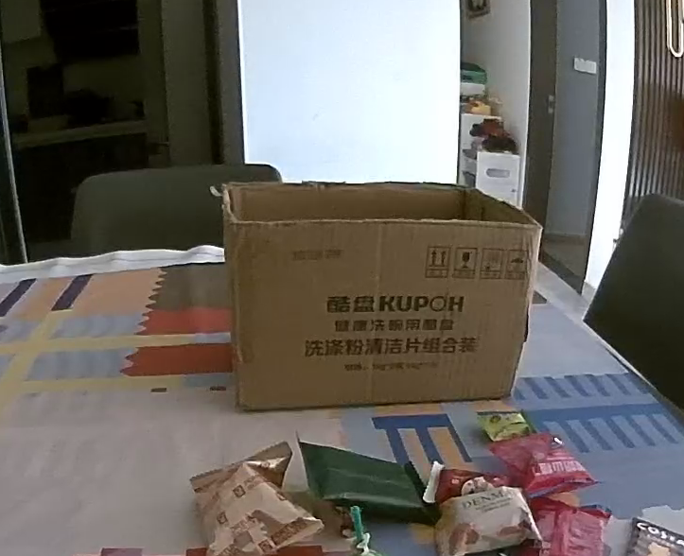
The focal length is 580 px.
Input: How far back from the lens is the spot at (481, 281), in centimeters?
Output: 41.8
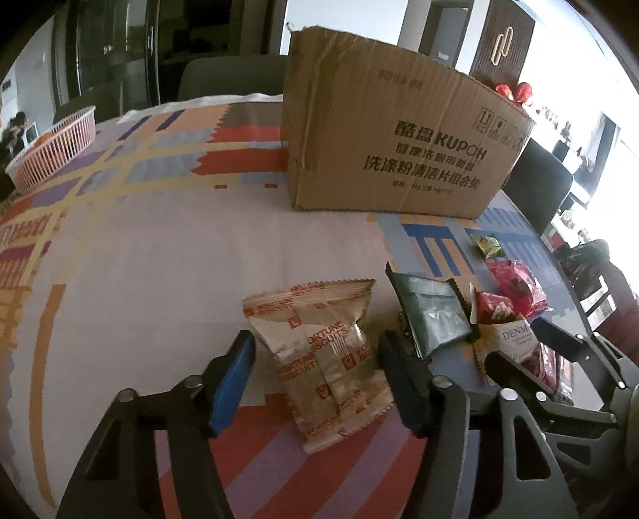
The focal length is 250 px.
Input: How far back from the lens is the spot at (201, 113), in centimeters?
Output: 36.2
